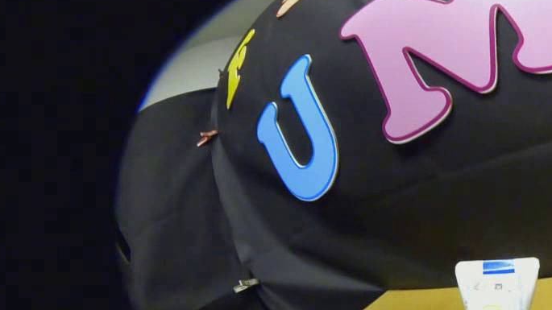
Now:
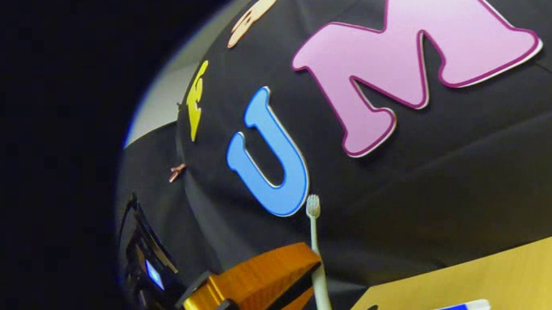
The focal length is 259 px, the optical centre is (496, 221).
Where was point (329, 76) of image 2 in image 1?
[379, 47]
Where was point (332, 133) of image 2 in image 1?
[372, 111]
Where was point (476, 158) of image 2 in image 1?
[543, 163]
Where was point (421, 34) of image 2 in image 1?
[496, 8]
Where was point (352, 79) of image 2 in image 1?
[406, 51]
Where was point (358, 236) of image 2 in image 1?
[383, 235]
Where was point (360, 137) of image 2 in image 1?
[405, 119]
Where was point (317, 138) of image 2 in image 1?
[354, 116]
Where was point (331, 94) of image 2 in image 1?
[379, 67]
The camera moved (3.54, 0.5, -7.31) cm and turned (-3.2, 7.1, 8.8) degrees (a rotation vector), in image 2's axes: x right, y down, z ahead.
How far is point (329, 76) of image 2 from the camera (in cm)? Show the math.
In image 1: (379, 47)
Lens distortion: too large to triangulate
Estimated depth ≈ 29.3 cm
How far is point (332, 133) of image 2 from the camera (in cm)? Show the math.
In image 1: (372, 111)
Lens distortion: too large to triangulate
Estimated depth ≈ 35.8 cm
